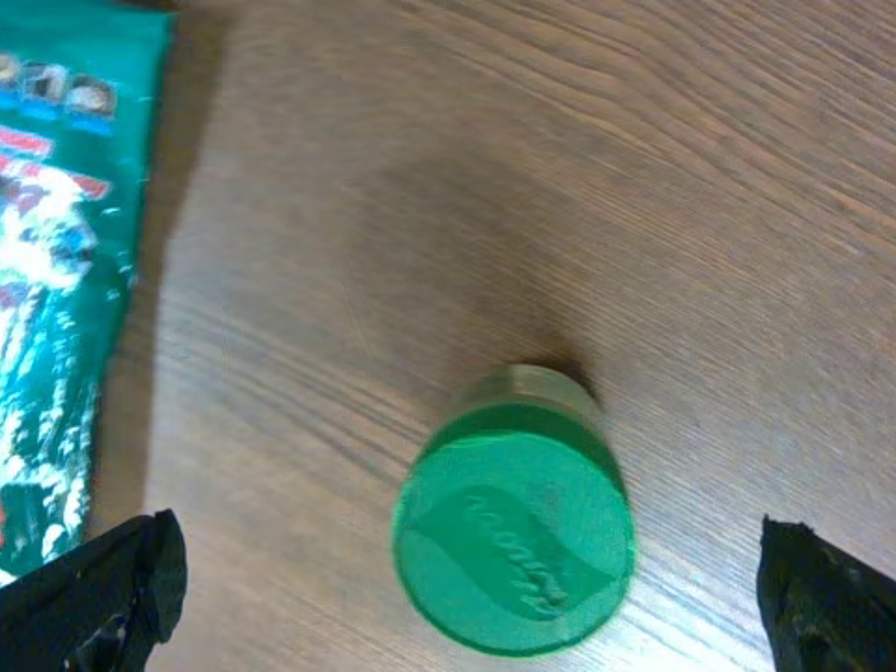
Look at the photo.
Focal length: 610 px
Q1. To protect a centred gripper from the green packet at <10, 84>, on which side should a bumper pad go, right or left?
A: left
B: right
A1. A

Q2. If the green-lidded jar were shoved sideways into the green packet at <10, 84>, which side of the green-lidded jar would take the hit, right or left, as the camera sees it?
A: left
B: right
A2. A

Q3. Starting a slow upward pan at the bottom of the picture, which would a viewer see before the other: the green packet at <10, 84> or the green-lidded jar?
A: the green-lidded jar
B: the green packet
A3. A

